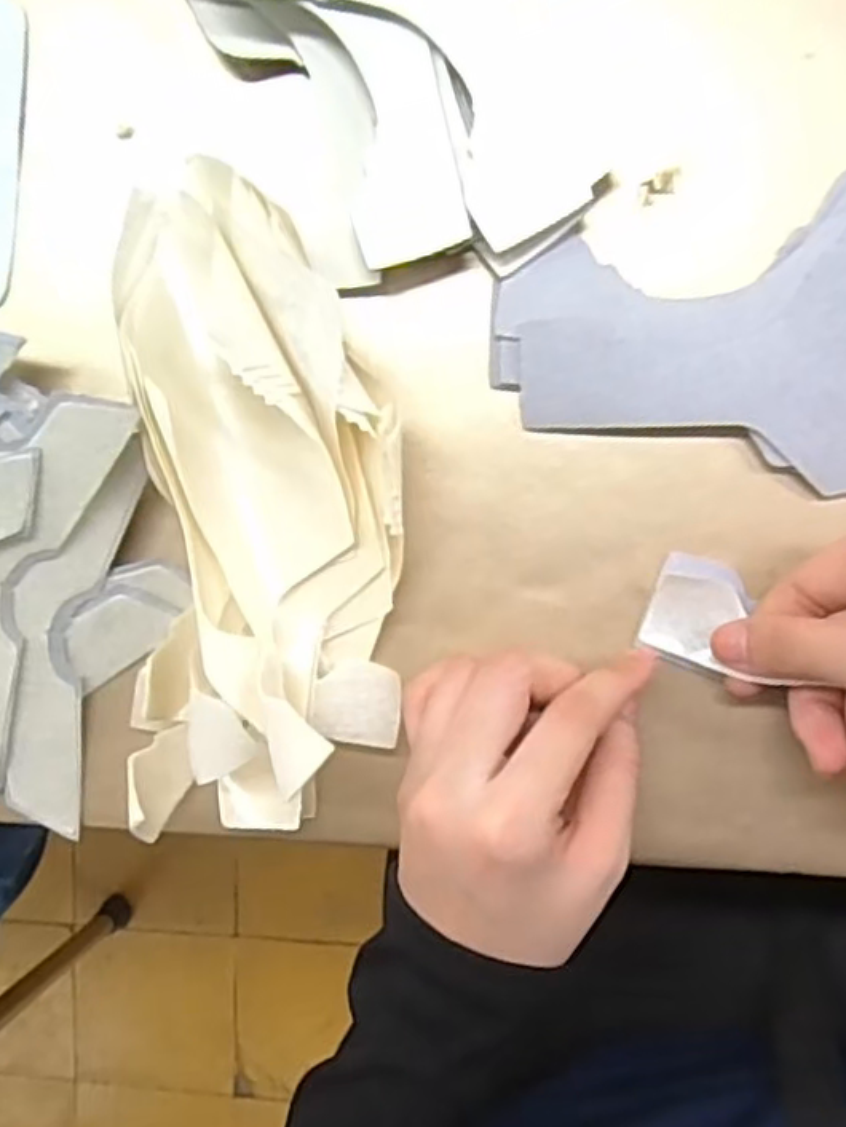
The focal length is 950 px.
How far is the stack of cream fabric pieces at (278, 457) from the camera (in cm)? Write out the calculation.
Endpoints: (226, 163), (243, 829)
True size ≈ 21.4 cm
Size in pixels = √((243 − 226)² + (829 − 163)²) = 666 px
Distance = focal length × true size ÷ size in pixels = 950 × 21.4 ÷ 666 = 30.5 cm
